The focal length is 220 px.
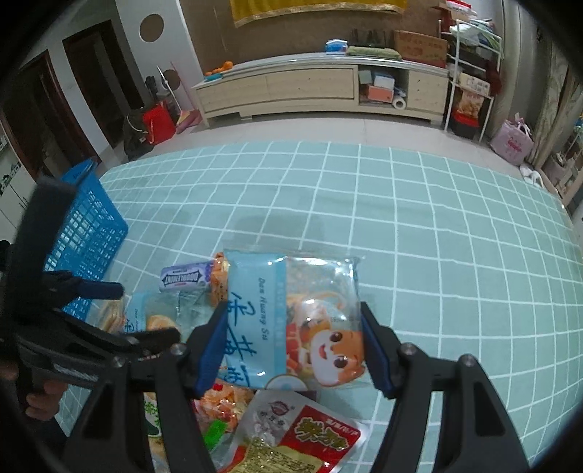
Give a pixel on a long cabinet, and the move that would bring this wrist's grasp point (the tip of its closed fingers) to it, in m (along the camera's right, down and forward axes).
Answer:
(321, 87), offset (0.167, -0.997, 0.971)

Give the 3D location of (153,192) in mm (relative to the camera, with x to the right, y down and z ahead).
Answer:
(-248, -97, 333)

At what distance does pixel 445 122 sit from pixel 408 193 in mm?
1368

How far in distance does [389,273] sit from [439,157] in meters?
0.230

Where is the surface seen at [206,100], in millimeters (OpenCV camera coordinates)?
(-620, -1044, 1264)

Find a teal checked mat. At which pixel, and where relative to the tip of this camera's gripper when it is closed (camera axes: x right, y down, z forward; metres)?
[401,204], offset (0.124, -0.086, 0.107)

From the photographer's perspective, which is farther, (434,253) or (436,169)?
(436,169)

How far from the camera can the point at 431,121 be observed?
1083 mm

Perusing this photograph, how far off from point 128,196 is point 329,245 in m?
0.399

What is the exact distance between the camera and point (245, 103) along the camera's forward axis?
1.273 m

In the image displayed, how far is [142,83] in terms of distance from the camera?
195.3 centimetres

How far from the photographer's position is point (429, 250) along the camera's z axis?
19.9cm

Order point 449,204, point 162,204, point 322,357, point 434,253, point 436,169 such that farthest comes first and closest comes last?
1. point 162,204
2. point 436,169
3. point 449,204
4. point 434,253
5. point 322,357

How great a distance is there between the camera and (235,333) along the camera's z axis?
0.097 meters

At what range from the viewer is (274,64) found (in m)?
1.007

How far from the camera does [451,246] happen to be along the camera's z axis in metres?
0.196

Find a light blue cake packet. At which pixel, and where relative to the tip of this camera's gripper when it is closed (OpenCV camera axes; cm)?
(292, 313), offset (-0.2, -0.6, -3.0)

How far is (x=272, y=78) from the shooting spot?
1.085m

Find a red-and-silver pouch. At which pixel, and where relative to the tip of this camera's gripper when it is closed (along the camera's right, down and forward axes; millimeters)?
[292,437], offset (-2, 94, -17)

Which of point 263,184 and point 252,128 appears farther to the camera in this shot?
point 252,128

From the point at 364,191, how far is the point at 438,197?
9.9 cm
